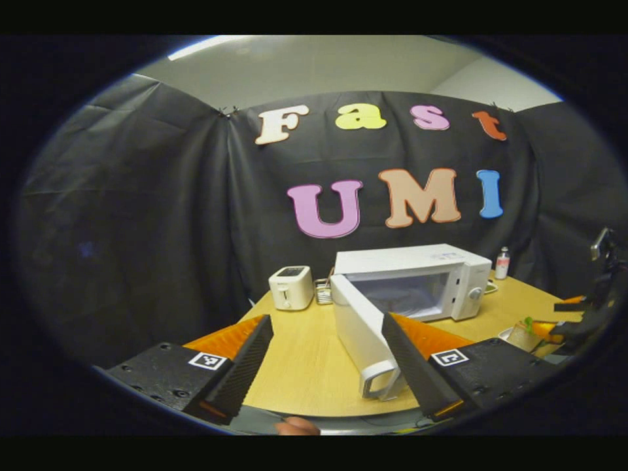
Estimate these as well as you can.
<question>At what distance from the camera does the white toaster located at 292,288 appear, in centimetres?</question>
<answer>about 66.2 cm</answer>
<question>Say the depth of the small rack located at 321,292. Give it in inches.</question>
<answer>about 31.1 in</answer>
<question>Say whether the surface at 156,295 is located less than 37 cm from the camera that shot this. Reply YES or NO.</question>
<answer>NO</answer>
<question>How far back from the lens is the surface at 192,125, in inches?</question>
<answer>about 27.0 in</answer>
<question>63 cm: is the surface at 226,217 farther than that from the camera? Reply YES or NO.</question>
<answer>YES</answer>
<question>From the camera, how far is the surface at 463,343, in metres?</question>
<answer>about 0.076 m</answer>
